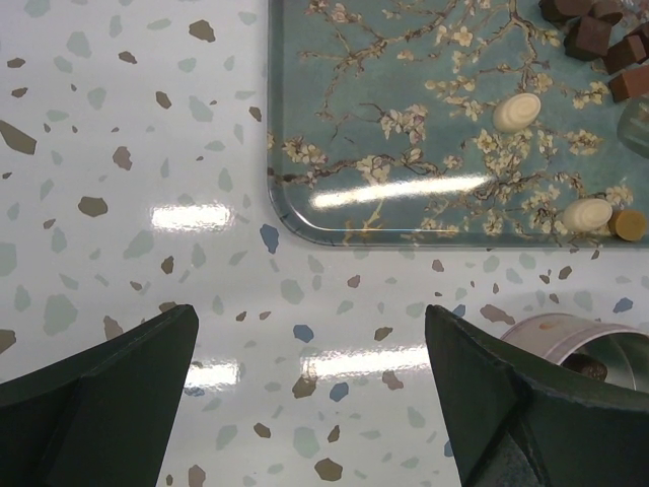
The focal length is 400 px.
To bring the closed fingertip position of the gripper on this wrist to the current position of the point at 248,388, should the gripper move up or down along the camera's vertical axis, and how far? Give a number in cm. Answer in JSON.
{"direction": "down", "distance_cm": 7.7}

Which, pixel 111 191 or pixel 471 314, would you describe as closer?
pixel 111 191

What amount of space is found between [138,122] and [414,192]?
0.205 metres

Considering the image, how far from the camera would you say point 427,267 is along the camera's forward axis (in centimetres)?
30.4

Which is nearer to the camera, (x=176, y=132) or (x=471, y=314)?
(x=176, y=132)

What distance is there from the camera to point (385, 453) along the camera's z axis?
295 millimetres

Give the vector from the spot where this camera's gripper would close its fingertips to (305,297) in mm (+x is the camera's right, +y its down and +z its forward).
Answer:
(-10, 13, 141)

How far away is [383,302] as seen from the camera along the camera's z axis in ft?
0.978

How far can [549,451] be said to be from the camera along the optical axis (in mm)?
68

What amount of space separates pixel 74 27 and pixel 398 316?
12.14 inches

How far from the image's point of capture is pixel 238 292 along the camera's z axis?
11.13 inches

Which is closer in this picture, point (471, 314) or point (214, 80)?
point (214, 80)

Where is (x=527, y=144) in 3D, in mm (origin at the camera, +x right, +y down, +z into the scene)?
(156, -81, 312)

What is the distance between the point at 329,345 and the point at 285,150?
146 mm

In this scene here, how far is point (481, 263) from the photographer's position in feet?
1.017

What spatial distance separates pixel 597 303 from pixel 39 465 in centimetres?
37.4

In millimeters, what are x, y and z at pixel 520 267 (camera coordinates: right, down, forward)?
(152, 16, 315)

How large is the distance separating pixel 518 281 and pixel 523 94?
0.144 meters

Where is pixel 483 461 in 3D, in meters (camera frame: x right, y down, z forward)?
(0.037, 0.052, 0.096)

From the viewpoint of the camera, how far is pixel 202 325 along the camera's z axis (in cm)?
27.9

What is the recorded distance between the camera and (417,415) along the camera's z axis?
0.299 meters

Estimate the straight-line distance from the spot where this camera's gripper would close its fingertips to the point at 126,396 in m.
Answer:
0.069

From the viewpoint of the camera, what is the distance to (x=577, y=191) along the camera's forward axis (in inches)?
12.51

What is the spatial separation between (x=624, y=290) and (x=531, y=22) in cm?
23.3

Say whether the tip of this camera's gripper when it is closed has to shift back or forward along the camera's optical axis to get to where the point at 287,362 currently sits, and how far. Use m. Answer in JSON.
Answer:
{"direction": "forward", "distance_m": 0.138}
